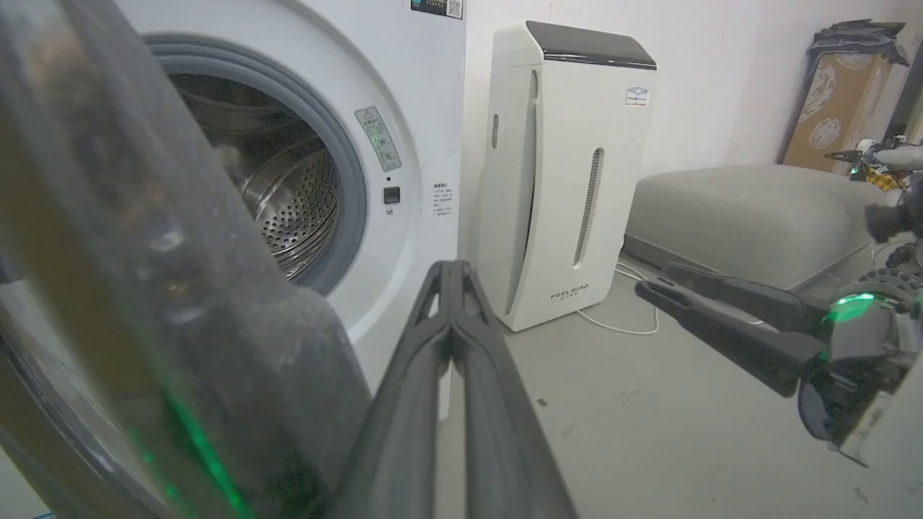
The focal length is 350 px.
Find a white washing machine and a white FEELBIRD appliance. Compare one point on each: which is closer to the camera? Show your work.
White washing machine: pixel (328, 73), depth ≈ 38.3 cm
White FEELBIRD appliance: pixel (572, 74), depth ≈ 72.3 cm
Depths: 38.3 < 72.3
Answer: white washing machine
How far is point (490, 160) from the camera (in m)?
0.906
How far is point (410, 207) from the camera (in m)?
0.490
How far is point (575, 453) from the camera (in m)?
0.653
